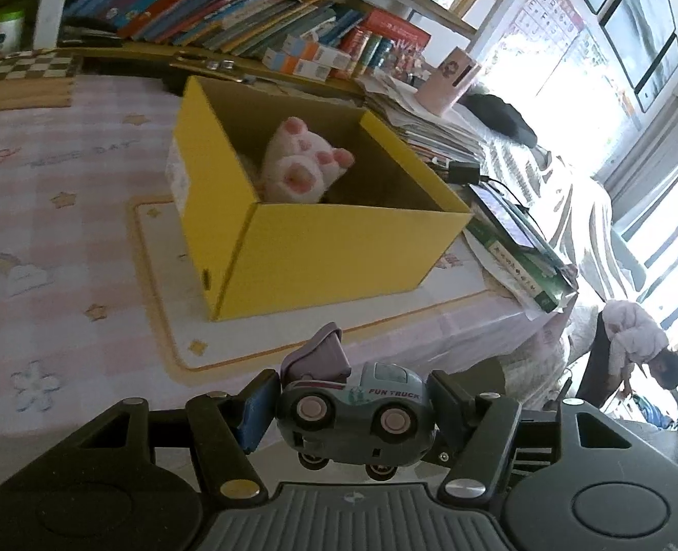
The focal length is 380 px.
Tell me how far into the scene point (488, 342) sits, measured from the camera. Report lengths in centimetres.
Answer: approx. 54.5cm
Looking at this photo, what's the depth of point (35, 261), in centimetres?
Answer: approx. 23.8cm
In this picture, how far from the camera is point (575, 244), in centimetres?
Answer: approx. 201.4cm
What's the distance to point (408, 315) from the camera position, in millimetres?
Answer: approx. 395mm
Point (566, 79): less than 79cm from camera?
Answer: no
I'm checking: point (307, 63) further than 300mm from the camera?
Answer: yes
